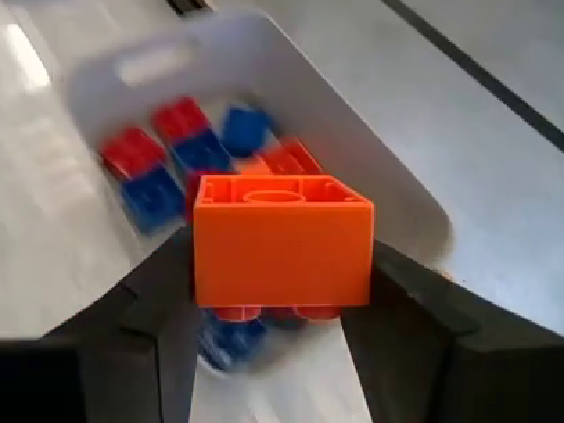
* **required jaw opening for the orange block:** 3.3 cm
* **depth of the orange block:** 8.2 cm
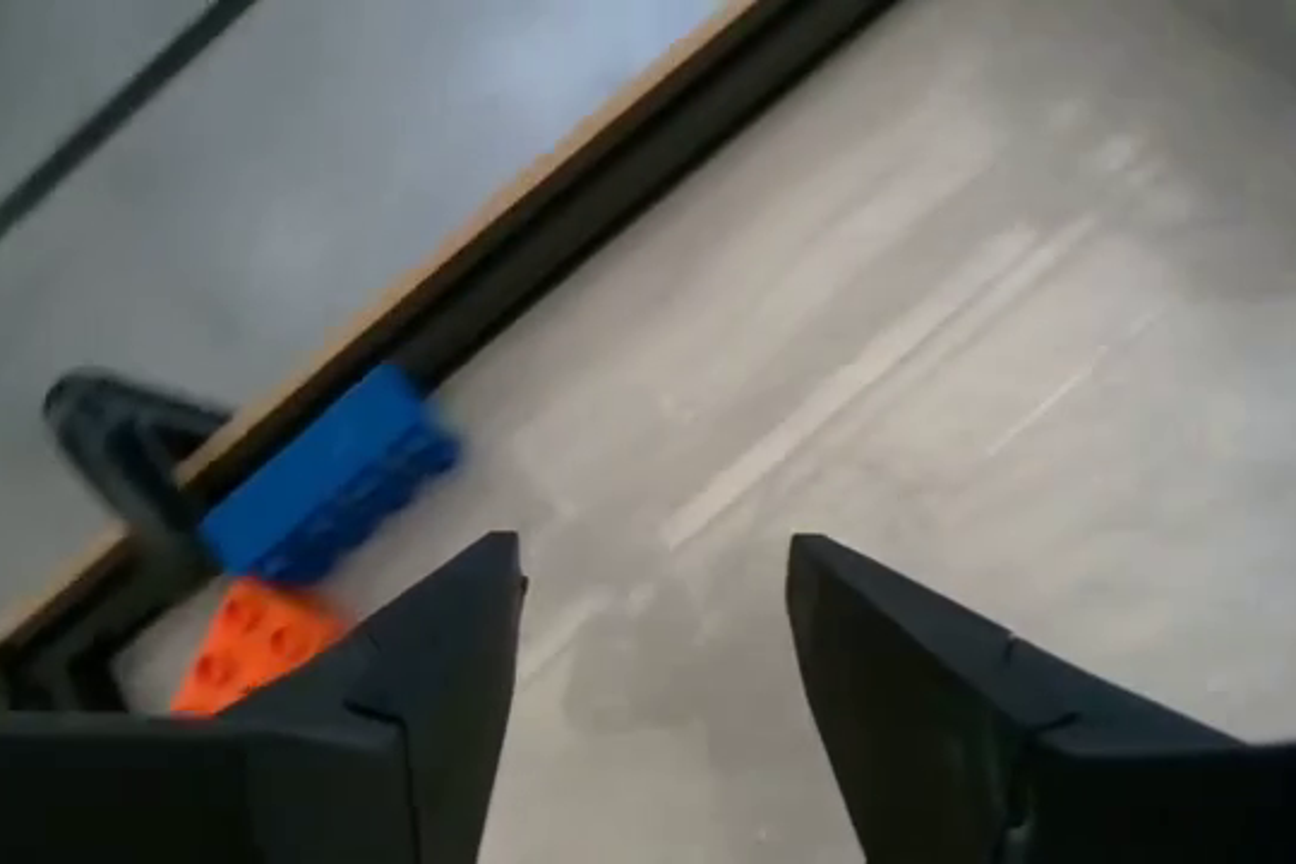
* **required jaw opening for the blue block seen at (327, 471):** 3.3 cm
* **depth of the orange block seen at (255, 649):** 20.5 cm
